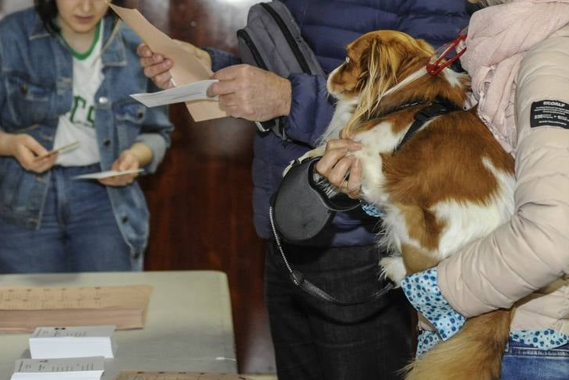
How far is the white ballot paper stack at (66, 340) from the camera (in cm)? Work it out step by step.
Endpoints: (28, 343), (112, 341)
Actual span ~ 15.5 cm
Span in the image = sqrt((112 - 28)**2 + (343 - 341)**2) = 84 px
Focal length ~ 1040 px
Distance from the camera = focal length * actual span / span in the image = 1040 * 15.5 / 84 = 191.9 cm
